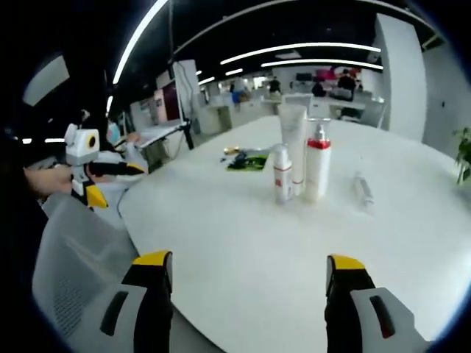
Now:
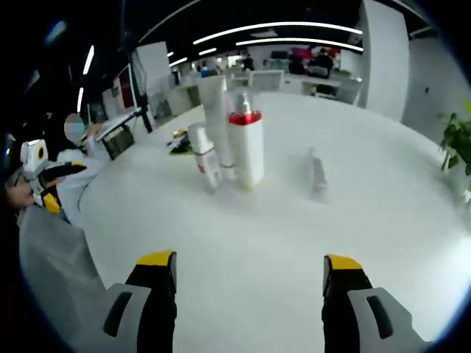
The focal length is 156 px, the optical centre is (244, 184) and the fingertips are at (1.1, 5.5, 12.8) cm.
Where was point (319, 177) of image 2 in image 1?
[366, 194]
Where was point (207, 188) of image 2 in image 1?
[279, 200]
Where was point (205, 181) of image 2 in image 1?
[278, 194]
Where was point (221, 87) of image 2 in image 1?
[303, 116]
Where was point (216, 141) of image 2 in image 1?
[293, 160]
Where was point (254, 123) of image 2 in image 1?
[327, 148]
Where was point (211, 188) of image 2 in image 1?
[282, 200]
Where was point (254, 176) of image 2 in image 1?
[319, 191]
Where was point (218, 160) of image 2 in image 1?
[292, 176]
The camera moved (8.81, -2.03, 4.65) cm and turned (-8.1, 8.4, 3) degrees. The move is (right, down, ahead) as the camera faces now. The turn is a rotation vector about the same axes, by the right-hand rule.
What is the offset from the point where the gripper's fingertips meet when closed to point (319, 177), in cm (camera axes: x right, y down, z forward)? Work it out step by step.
In image 1: (366, 194)
Lens distortion: too large to triangulate
Depth ~ 23.2 cm
Right of the camera ~ 12.1 cm
Down from the camera ~ -1.2 cm
Offset = (right, down, depth) - fingertips = (12.1, -1.2, 23.2) - (1.1, 5.5, 12.8) = (11.0, -6.7, 10.4) cm
Between the fingers? no
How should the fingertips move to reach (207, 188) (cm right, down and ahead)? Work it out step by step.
In image 1: (279, 200)
Lens distortion: small
Corrected for the turn = (279, 200) rotated by (8.1, -8.4, -3) degrees = (256, 177)
Parallax in x = 256 - 207 = 49 px
Pixels from centre = 256 - 244 = 12 px
Depth = (focal length * move right - pixels from centre * move ahead) / parallax = (156 * 8.81 - 12 * 4.65) / 49 = (1374.36 - 55.8) / 49 = 1318.56 / 49 = 26.9 cm
Right of the camera = (x - centre x) * depth / focal length = (207 - 244) * 26.9 / 156 = -6.4 cm
Down from the camera = (y - centre y) * depth / focal length = (188 - 184) * 26.9 / 156 = 0.7 cm
Offset = (right, down, depth) - fingertips = (-6.4, 0.7, 26.9) - (1.1, 5.5, 12.8) = (-7.5, -4.8, 14.1) cm
Between the fingers? no
